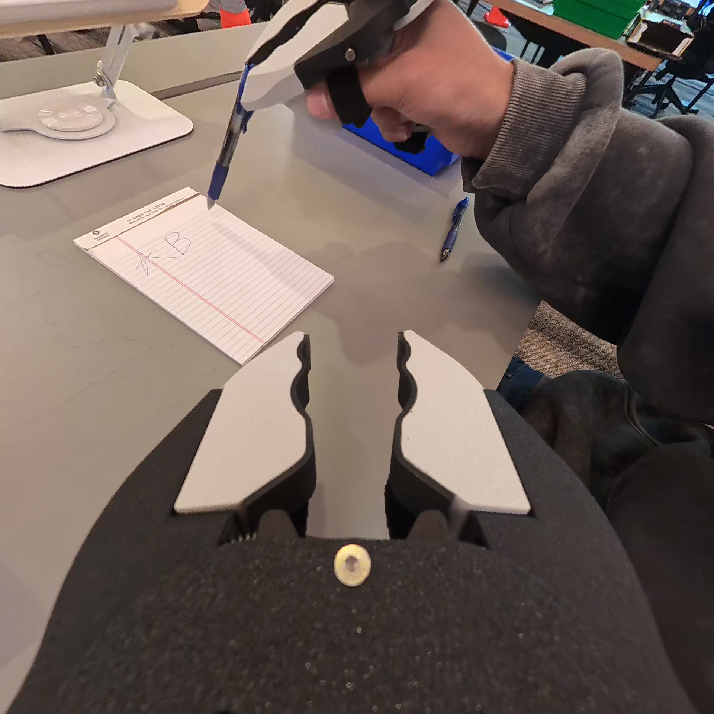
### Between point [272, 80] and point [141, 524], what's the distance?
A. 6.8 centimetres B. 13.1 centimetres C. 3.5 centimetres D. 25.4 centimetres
D

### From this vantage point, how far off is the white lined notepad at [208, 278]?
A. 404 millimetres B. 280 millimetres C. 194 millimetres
B

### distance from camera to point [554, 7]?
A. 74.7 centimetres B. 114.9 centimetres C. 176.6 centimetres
B

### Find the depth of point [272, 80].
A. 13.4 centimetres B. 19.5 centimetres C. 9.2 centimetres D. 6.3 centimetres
B

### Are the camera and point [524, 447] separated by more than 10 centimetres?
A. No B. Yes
A

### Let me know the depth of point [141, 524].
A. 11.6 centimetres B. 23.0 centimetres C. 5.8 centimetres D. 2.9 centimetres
C

